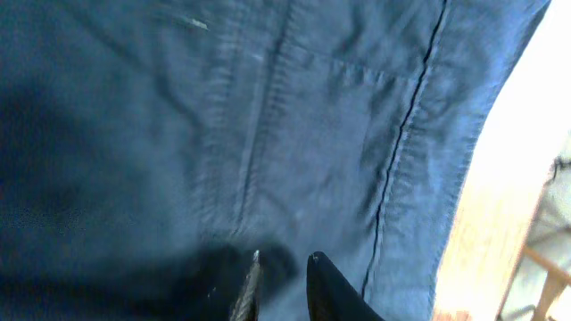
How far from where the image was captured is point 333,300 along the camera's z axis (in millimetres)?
64
